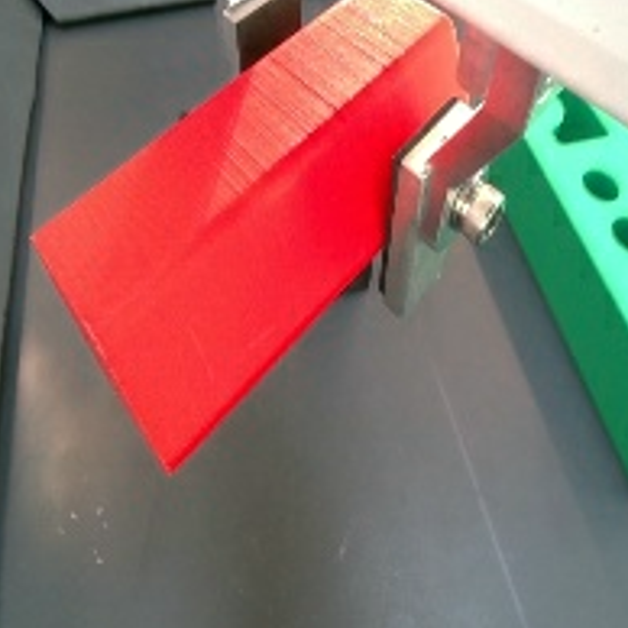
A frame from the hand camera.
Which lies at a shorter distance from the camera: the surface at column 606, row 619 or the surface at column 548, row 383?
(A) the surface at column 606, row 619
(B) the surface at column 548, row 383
A
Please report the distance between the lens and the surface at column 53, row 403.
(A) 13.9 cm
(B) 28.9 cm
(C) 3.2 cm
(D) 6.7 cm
B
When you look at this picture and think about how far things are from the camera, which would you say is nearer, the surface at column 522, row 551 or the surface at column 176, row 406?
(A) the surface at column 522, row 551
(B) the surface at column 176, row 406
B
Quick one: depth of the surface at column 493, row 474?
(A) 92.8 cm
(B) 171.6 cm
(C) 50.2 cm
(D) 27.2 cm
D
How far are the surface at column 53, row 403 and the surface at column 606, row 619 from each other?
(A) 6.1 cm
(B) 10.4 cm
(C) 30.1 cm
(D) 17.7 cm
C
